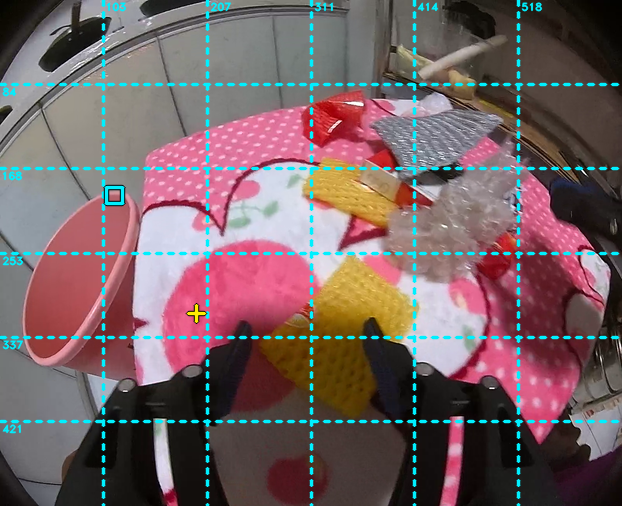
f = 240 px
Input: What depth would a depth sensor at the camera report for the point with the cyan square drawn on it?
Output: ~20.9 centimetres
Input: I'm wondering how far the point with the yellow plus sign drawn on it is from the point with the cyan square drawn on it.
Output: ~21.4 centimetres
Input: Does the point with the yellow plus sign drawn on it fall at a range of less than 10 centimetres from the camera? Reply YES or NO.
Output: NO
